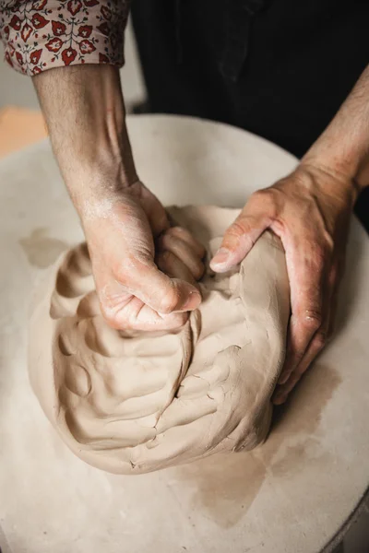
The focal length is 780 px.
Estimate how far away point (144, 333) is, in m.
0.628
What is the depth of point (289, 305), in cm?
61.4
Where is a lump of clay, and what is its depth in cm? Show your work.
Pixel: (162, 370)
Edge pixels: (42, 406), (288, 314)
Apparent span = √((288 - 42)² + (406 - 314)²) = 263 px
Actual span ≈ 20.0 cm
Depth = focal length × actual span / apparent span = 780 × 20.0 / 263 = 59.3 cm
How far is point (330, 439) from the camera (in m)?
0.616
